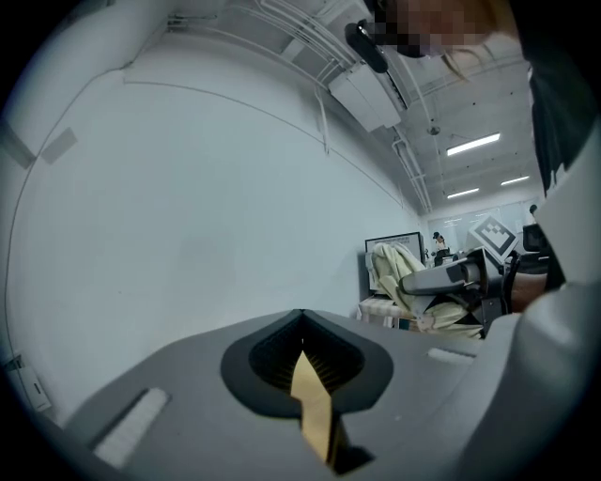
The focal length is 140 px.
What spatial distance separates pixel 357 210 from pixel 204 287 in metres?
1.309

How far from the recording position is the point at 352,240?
1.145 m

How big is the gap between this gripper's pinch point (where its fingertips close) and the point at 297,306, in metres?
0.682

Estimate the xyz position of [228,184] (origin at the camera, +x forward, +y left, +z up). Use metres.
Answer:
(0.602, 0.336, 0.256)

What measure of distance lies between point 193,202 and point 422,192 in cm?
484.1

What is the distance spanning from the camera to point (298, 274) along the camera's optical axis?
75.8cm

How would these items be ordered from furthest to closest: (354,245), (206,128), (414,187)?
(414,187) → (354,245) → (206,128)

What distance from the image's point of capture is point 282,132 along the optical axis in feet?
2.803

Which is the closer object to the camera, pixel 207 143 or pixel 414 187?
pixel 207 143

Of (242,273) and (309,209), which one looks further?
(309,209)

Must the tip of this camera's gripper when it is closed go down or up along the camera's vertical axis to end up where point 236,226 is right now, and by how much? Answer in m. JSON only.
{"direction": "up", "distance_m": 0.107}

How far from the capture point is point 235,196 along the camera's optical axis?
2.016 feet

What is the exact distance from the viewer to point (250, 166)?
0.680 m

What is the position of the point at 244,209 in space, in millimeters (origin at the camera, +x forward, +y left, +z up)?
(636, 262, 137)

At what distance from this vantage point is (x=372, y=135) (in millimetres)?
2161

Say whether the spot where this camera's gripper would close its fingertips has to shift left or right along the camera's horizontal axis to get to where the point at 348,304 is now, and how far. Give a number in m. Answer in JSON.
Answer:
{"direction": "right", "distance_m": 0.365}

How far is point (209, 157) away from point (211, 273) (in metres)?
0.539

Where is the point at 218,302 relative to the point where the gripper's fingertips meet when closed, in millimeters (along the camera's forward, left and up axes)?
(393, 341, -205)

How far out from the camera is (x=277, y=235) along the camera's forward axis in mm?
722

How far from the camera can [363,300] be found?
1.138 meters

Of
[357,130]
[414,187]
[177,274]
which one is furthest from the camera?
[414,187]

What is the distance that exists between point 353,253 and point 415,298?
3.381 ft

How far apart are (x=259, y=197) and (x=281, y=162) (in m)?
0.308

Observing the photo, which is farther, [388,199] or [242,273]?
[388,199]

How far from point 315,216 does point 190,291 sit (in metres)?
0.788

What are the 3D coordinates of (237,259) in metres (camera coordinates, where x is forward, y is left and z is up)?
(0.581, 0.273, -0.091)

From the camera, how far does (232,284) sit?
0.550 meters
